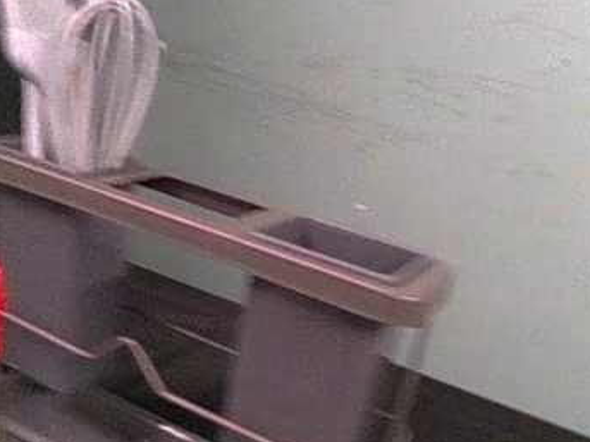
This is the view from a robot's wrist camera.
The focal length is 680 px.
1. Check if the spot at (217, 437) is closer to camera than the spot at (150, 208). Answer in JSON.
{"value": false}
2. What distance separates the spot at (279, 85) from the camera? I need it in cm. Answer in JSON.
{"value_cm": 87.5}
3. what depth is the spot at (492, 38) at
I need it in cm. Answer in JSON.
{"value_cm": 76.9}
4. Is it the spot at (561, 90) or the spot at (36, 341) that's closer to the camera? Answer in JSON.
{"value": "spot at (36, 341)"}
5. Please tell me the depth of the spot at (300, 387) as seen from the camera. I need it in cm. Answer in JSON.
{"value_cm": 27.5}
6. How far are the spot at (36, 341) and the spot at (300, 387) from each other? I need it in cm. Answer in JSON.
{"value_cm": 15.1}
